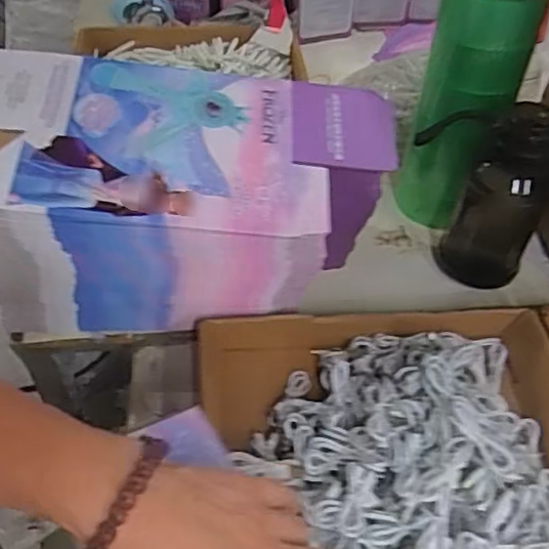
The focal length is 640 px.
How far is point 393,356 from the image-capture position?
698 mm

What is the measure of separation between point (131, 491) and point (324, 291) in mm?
508

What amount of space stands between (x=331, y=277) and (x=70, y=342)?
1.069 feet

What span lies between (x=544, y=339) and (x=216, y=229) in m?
0.38

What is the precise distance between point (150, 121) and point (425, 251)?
416 mm

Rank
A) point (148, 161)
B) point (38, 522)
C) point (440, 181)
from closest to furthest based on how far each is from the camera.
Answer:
point (148, 161), point (440, 181), point (38, 522)

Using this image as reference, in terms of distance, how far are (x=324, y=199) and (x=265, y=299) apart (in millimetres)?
150

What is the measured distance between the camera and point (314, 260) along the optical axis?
643 millimetres

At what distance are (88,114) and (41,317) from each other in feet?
0.79

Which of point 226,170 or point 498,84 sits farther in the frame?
point 498,84

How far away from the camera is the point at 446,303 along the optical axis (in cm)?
76.6

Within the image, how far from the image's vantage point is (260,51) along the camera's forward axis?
1.12m

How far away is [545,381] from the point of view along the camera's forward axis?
67.8 cm

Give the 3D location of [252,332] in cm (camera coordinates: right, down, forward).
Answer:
(-2.6, 6.1, 70.8)

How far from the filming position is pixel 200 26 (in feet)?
3.70

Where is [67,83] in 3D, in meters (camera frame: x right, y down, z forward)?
(-0.204, -0.188, 0.604)

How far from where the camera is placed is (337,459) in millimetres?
607

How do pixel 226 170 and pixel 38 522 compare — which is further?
pixel 38 522

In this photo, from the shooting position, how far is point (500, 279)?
30.87 inches

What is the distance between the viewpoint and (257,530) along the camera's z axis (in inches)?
13.66

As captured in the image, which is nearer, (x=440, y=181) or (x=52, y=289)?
(x=52, y=289)

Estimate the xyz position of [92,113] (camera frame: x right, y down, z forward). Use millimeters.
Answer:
(-175, -155, 593)

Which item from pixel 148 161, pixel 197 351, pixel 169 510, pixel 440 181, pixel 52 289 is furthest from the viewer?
pixel 440 181
